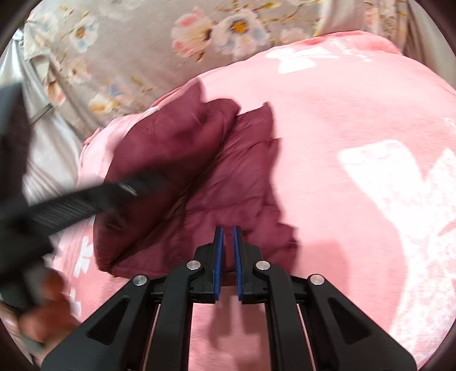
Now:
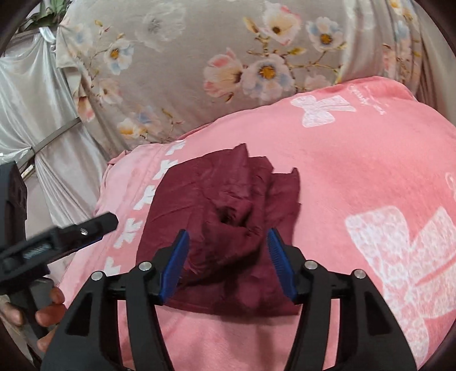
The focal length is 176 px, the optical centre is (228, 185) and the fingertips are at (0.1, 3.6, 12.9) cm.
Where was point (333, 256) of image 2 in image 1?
[330, 197]
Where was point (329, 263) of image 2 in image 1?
[326, 207]
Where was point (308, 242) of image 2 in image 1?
[296, 184]
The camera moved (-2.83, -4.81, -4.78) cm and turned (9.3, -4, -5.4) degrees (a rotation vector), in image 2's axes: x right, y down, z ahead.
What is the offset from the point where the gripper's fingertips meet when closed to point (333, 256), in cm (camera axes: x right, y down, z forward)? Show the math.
Same point in image 1: (330, 197)
Lens distortion: too large to triangulate
Depth: about 19.7 cm
Right of the camera: about 14.5 cm
Down from the camera: about 9.7 cm
From the fingertips = (right, down, depth) - fingertips = (14.5, 9.7, 19.7) - (0.1, 3.6, 12.9) = (14.4, 6.1, 6.8) cm
Between the fingers? no
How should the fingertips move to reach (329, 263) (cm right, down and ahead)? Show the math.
Same point in image 1: (326, 207)
Lens distortion: too large to triangulate
Depth: about 19.2 cm
Right of the camera: about 13.6 cm
Down from the camera: about 10.5 cm
From the fingertips = (right, down, depth) - fingertips = (13.6, 10.5, 19.2) - (0.1, 3.6, 12.9) = (13.5, 6.9, 6.3) cm
Between the fingers? no
